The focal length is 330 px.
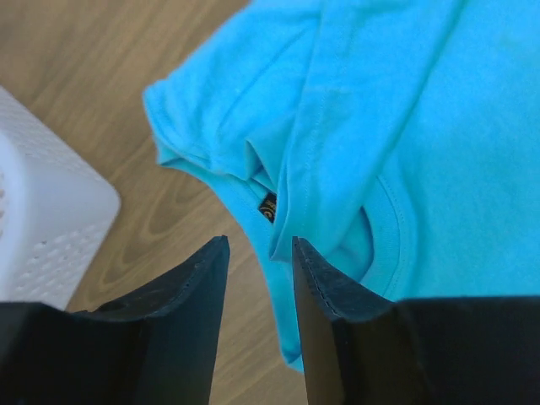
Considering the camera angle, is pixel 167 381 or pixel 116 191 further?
pixel 116 191

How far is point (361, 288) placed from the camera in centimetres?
8.6

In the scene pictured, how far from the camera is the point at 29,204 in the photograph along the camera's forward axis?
0.145m

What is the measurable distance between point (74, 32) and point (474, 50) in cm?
29.1

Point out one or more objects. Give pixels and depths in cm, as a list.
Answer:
- dark neck label (268, 207): 20.6 cm

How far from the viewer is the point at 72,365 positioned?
41mm

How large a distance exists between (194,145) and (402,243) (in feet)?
0.442

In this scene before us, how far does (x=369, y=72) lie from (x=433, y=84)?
35mm

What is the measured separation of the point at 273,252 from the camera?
0.195 metres

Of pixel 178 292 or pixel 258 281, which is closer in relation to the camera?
pixel 178 292

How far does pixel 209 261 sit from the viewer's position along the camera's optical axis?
11.0 centimetres

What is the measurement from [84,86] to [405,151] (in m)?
0.251

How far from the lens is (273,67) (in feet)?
0.660

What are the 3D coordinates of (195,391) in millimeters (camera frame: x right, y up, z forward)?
(-21, -50, 90)

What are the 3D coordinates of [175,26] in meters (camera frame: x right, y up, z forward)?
(-0.070, 0.130, 0.236)

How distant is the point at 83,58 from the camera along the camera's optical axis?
0.266m

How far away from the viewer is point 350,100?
182mm

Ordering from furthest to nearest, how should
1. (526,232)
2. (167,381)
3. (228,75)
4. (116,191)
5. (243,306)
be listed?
(116,191) > (243,306) > (228,75) > (526,232) > (167,381)
